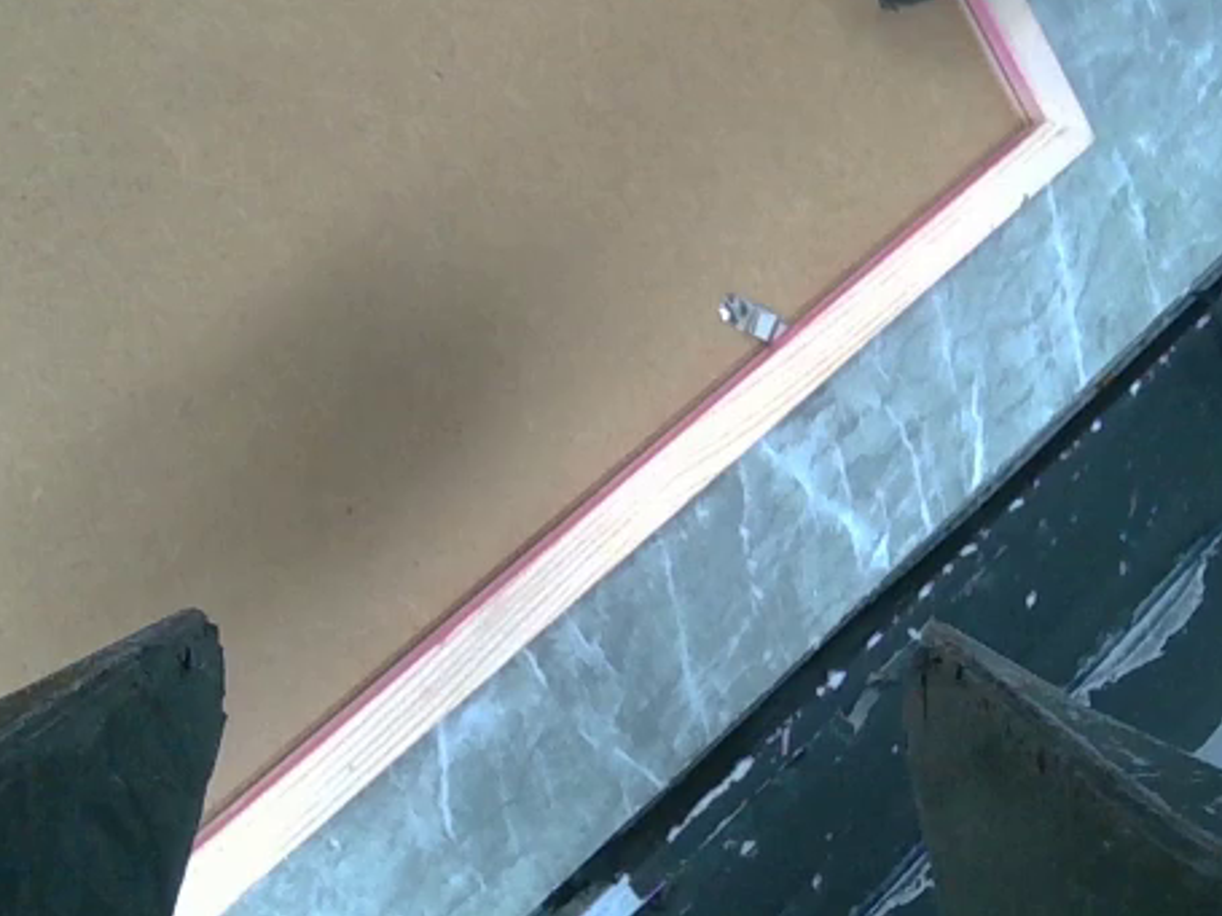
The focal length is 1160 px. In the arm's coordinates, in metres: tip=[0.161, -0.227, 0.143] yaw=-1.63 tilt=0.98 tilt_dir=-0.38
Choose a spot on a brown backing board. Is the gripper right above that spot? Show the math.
Brown backing board: at (124, 221)
Going straight down, the gripper lands at: (341, 587)
Error right in the image ~ -0.049 m
Error up in the image ~ 0.079 m
Image right, in the arm's axes = (cos(yaw), sin(yaw)) = (cos(-1.63), sin(-1.63)) = (-0.059, -0.998)
Image up, in the arm's axes = (-sin(yaw), cos(yaw)) = (0.998, -0.059)
Move = error right * image right + error up * image up = -0.049 * (-0.059, -0.998) + 0.079 * (0.998, -0.059) = (0.082, 0.044) m
Goal = tip + move = (0.161, -0.227) + (0.082, 0.044) = (0.243, -0.183) m
Distance to move = sqrt(0.082**2 + 0.044**2) = 0.093 m
Lined up (within 0.02 m)? 0.093 >= 0.02, so no
